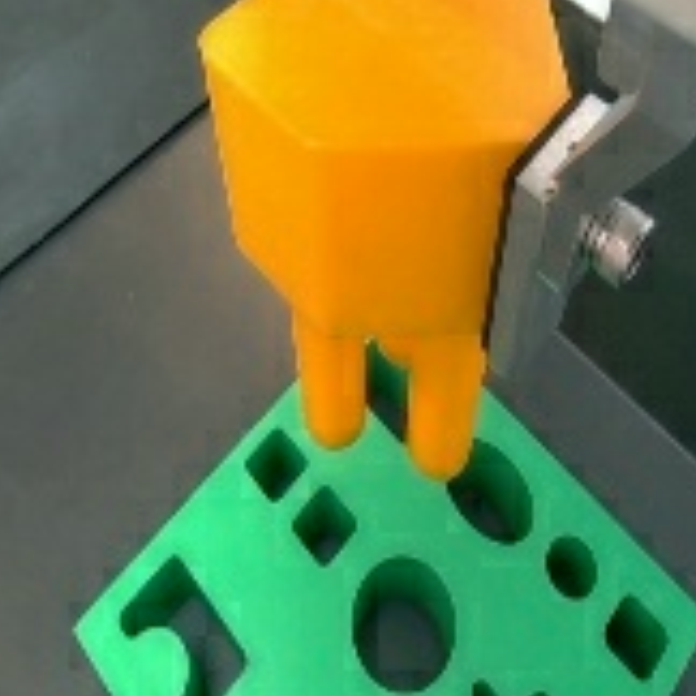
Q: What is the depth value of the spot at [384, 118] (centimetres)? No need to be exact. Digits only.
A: 11
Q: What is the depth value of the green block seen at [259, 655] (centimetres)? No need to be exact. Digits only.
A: 33
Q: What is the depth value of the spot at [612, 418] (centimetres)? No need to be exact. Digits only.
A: 43
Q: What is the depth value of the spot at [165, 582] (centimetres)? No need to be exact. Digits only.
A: 36
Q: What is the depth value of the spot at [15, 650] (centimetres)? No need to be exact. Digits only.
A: 38
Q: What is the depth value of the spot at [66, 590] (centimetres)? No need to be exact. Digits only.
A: 39
